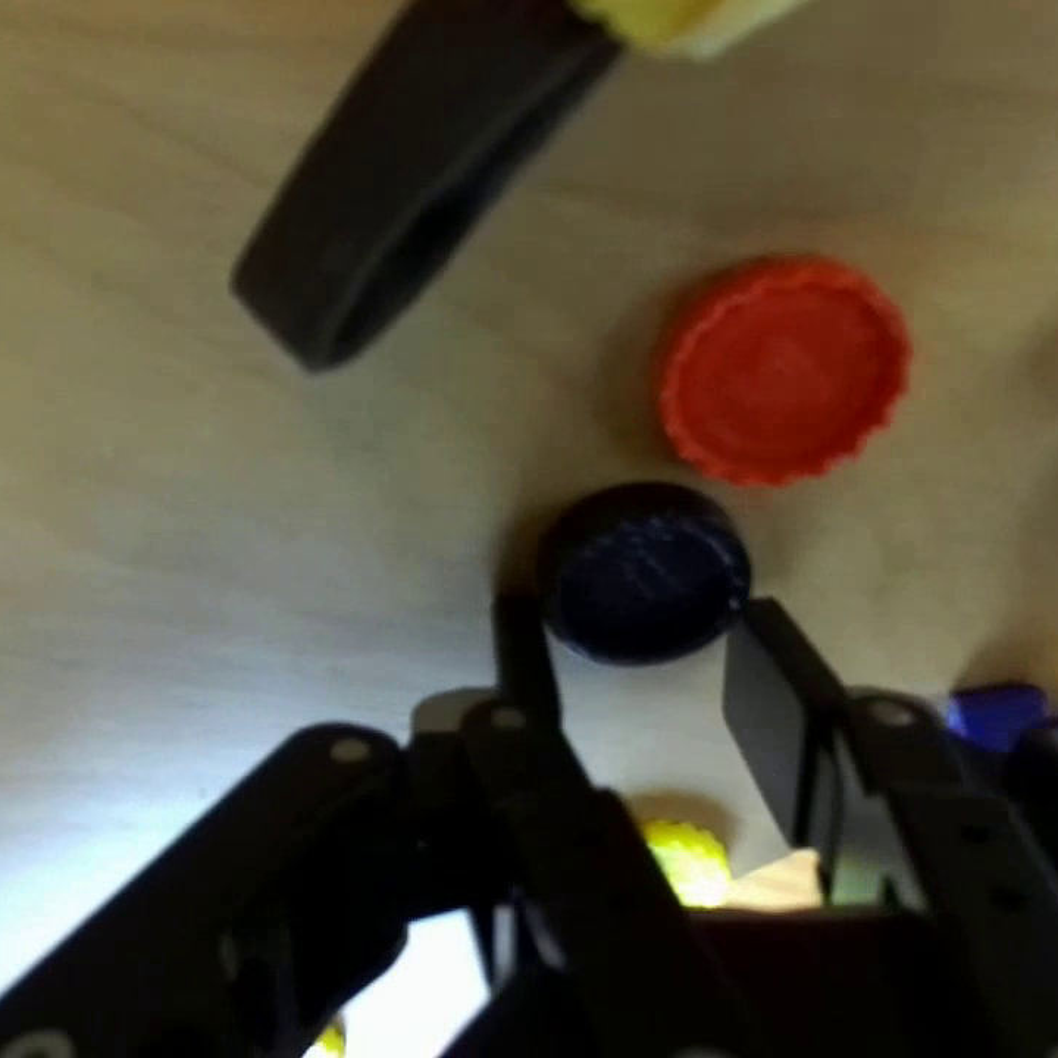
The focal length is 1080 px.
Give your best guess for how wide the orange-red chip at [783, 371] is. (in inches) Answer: 1.3
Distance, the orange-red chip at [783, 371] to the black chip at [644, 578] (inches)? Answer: 1.4
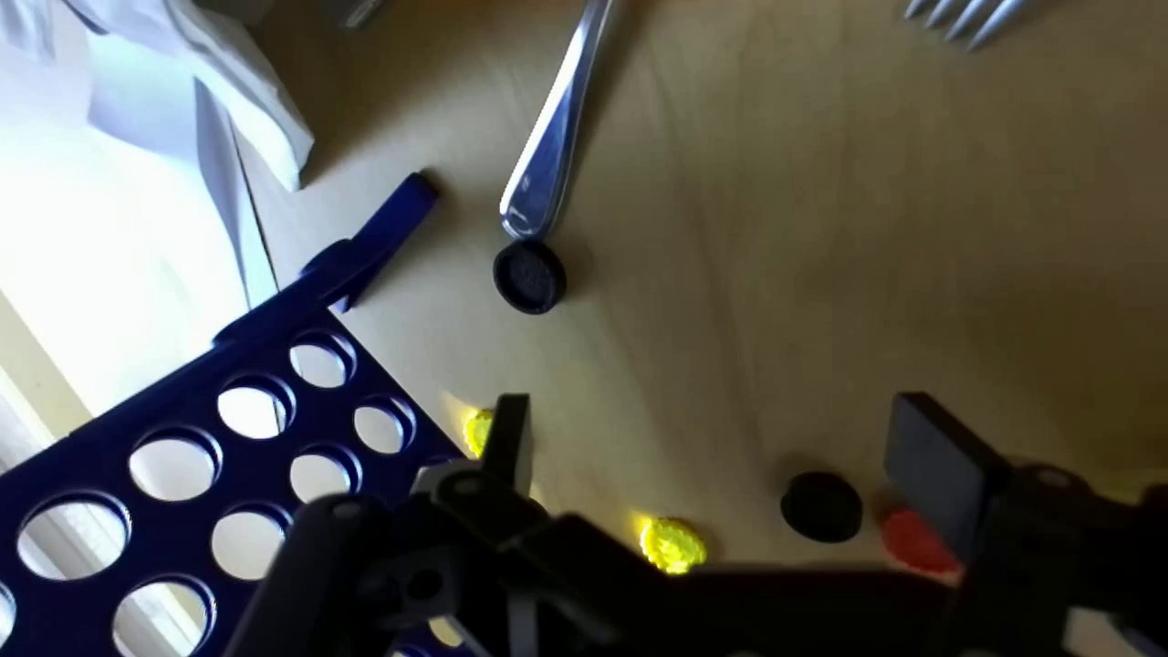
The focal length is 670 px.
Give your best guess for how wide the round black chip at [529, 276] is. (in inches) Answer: 1.2
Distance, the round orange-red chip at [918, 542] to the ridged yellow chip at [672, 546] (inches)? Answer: 4.3
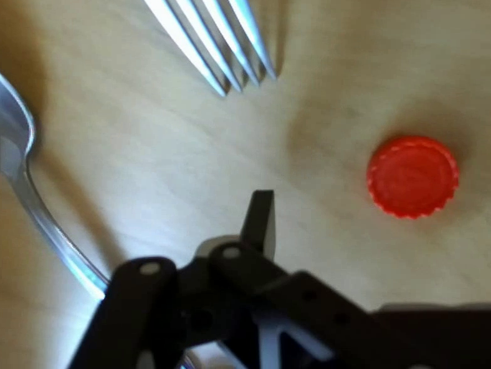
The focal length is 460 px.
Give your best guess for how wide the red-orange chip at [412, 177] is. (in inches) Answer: 1.3
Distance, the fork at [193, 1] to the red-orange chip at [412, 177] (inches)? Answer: 3.7
